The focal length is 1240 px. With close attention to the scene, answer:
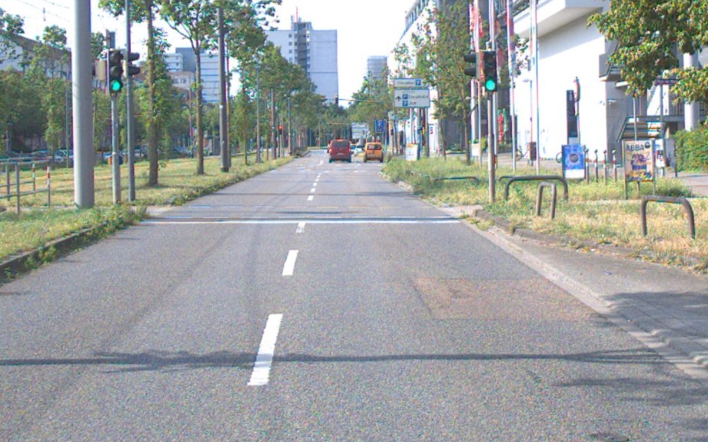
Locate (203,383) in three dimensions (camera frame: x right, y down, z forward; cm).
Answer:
(-95, 98, 801)

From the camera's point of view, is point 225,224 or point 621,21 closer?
point 621,21

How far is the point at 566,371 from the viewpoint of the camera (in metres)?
8.34

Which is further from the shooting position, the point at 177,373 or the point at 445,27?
the point at 445,27

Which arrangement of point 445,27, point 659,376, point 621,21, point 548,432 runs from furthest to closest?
point 445,27, point 621,21, point 659,376, point 548,432

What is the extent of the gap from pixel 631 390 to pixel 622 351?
1.34 meters

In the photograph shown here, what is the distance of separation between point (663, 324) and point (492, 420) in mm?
3649

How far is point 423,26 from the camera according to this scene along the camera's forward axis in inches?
2380

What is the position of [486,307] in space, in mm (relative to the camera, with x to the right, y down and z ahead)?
(1212, 753, 11399)

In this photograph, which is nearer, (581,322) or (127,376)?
(127,376)

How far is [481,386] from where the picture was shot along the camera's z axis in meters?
7.86

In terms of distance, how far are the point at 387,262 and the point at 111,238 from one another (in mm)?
5465

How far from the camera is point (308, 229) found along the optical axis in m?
20.7

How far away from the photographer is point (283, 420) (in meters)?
6.92

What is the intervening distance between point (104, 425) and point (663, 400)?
324 cm

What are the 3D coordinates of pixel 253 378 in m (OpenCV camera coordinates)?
(-0.64, 0.95, 8.03)

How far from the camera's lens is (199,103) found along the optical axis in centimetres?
4788

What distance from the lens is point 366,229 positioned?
811 inches

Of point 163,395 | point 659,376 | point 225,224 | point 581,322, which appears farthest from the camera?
point 225,224

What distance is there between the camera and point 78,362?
866cm

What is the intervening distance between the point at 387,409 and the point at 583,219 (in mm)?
11880

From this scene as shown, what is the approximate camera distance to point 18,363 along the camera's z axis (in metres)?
8.68

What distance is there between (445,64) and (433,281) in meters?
47.3
